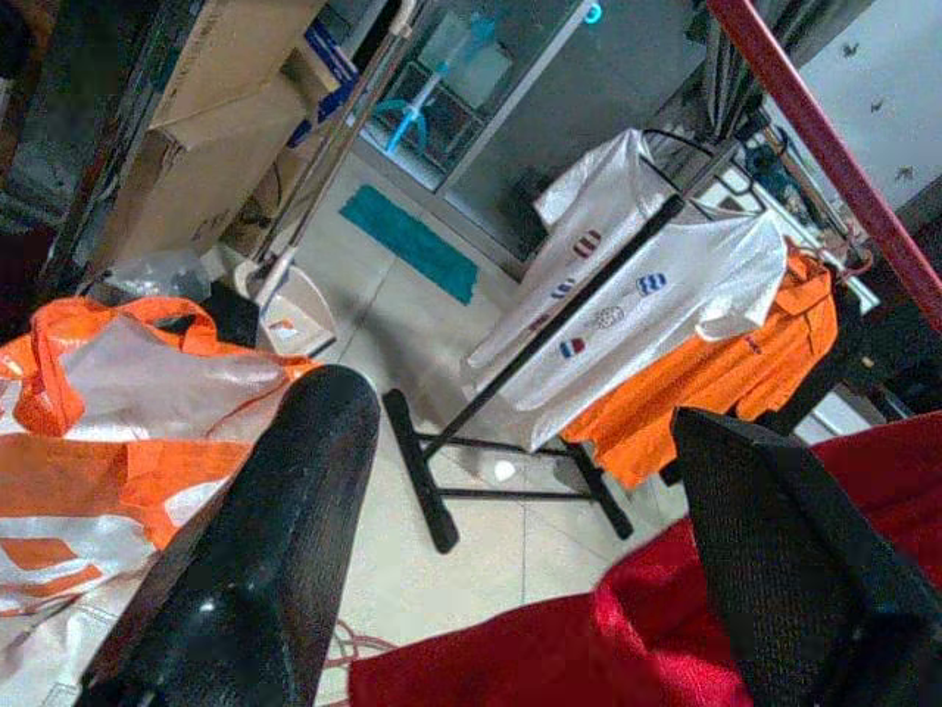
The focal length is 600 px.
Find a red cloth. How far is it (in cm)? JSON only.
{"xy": [639, 641], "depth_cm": 19.9}
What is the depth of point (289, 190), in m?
1.23
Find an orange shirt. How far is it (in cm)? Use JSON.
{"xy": [746, 374], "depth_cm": 134.0}
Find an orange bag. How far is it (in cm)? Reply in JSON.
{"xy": [128, 419], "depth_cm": 75.2}
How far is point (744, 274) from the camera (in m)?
1.04
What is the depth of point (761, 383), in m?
1.35
